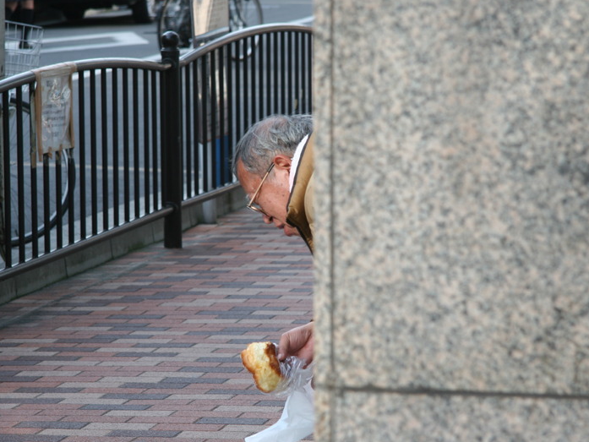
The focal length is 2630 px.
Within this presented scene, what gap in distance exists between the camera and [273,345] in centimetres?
720

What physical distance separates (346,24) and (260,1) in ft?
157

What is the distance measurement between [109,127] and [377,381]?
19.0m

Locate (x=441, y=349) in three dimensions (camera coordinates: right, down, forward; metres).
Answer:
(0.24, 0.21, 4.33)

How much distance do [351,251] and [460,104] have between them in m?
0.32

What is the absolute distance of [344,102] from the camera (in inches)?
169

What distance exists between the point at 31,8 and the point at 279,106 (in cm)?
905

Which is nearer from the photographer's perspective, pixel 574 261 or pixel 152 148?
pixel 574 261

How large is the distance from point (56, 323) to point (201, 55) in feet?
13.3

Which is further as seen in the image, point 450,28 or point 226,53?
point 226,53

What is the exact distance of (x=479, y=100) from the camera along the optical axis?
13.8 feet

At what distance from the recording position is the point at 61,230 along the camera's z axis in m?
13.2

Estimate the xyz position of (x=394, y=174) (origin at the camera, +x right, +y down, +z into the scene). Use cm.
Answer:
(16, -8, 427)

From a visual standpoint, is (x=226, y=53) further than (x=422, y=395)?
Yes

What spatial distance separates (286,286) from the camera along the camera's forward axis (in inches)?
544

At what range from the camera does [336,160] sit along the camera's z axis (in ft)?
14.1

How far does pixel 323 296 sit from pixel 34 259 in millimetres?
8463

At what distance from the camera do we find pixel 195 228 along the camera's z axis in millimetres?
17233

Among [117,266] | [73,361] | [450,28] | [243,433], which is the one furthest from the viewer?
[117,266]

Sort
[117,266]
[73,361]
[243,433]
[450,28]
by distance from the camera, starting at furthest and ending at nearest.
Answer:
[117,266] → [73,361] → [243,433] → [450,28]

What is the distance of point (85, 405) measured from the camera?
10006 mm

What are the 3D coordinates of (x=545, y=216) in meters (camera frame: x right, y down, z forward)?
(0.40, -0.01, 4.21)

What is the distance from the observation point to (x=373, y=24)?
4.24 metres
